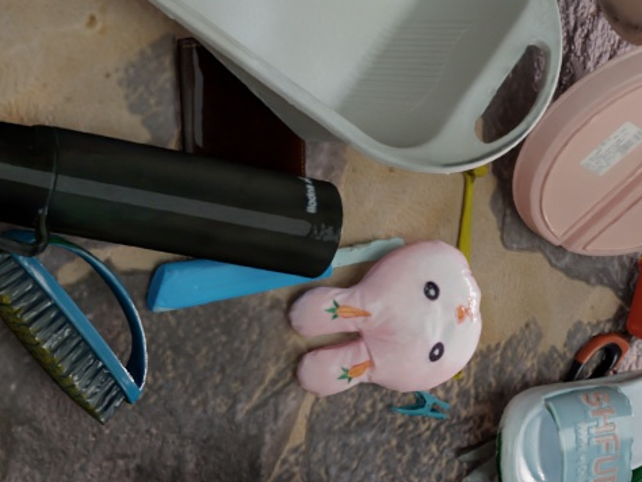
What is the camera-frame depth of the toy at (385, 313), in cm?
94.6
